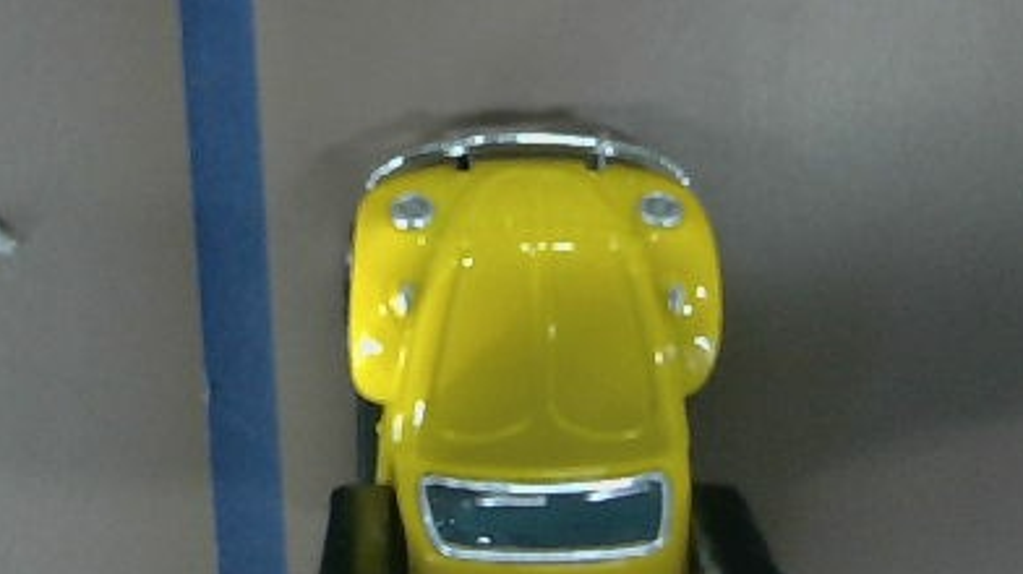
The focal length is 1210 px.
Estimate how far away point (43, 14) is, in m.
0.166
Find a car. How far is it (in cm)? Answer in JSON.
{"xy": [533, 293], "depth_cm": 14.9}
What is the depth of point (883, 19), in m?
0.173
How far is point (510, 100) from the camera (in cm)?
17.2
